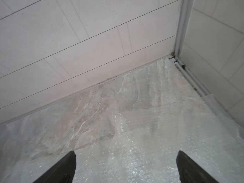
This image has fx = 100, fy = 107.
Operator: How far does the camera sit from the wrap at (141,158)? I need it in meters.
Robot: 0.308m
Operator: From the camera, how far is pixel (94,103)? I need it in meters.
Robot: 0.482m
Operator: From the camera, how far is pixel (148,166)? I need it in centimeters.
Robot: 29.1cm
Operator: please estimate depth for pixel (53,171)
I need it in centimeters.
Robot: 6.9cm
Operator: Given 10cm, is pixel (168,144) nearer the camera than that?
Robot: no
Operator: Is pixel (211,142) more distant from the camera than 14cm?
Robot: yes
